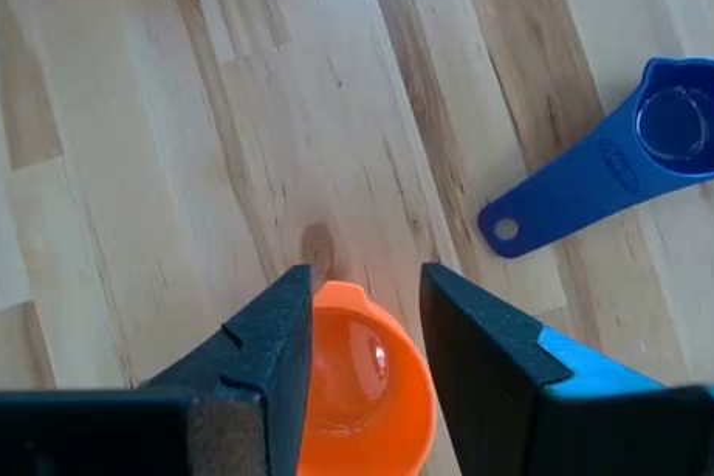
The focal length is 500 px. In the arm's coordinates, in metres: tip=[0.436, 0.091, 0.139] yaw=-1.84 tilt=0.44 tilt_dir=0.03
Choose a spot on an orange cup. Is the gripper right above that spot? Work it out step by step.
Orange cup: at (370, 393)
Where the gripper would land: (384, 253)
Error right in the picture ~ -0.007 m
Error up in the picture ~ -0.068 m
Picture right, in the arm's axes = (cos(yaw), sin(yaw)) = (cos(-1.84), sin(-1.84)) = (-0.266, -0.964)
Picture up, in the arm's axes = (-sin(yaw), cos(yaw)) = (0.964, -0.266)
Move = error right * picture right + error up * picture up = -0.007 * (-0.266, -0.964) + (-0.068) * (0.964, -0.266) = (-0.064, 0.025) m
New position = tip + move = (0.436, 0.091) + (-0.064, 0.025) = (0.372, 0.116) m
Distance to move = sqrt((-0.064)**2 + 0.025**2) = 0.069 m
Lined up (within 0.02 m)? 0.069 >= 0.02, so no
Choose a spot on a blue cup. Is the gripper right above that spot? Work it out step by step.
Blue cup: at (677, 137)
Where the gripper would land: (384, 253)
Error right in the picture ~ 0.137 m
Error up in the picture ~ 0.056 m
Picture right, in the arm's axes = (cos(yaw), sin(yaw)) = (cos(-1.84), sin(-1.84)) = (-0.266, -0.964)
Picture up, in the arm's axes = (-sin(yaw), cos(yaw)) = (0.964, -0.266)
Move = error right * picture right + error up * picture up = 0.137 * (-0.266, -0.964) + 0.056 * (0.964, -0.266) = (0.018, -0.147) m
New position = tip + move = (0.436, 0.091) + (0.018, -0.147) = (0.454, -0.056) m
Distance to move = sqrt(0.018**2 + (-0.147)**2) = 0.148 m
Lined up (within 0.02 m)? 0.148 >= 0.02, so no
